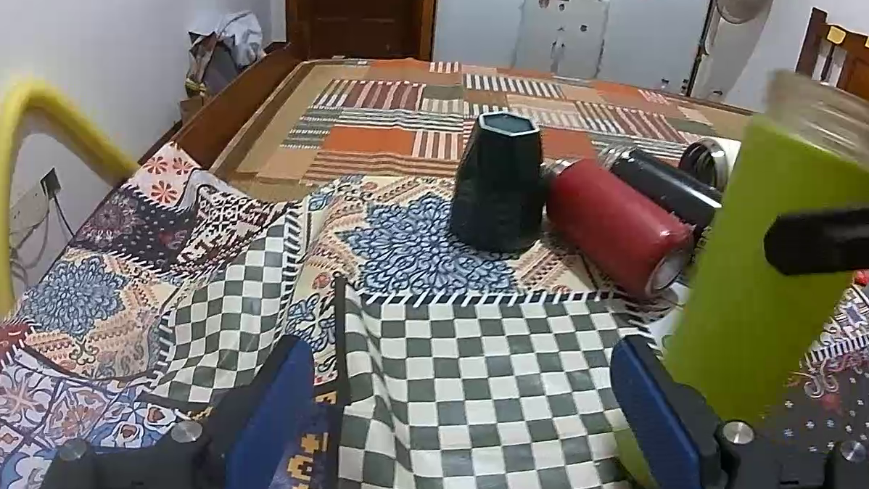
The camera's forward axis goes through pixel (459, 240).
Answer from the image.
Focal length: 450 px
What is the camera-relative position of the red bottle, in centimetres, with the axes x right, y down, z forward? 10.1, 0.2, 28.4
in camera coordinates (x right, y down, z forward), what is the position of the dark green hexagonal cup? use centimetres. 2.4, -2.7, 30.7
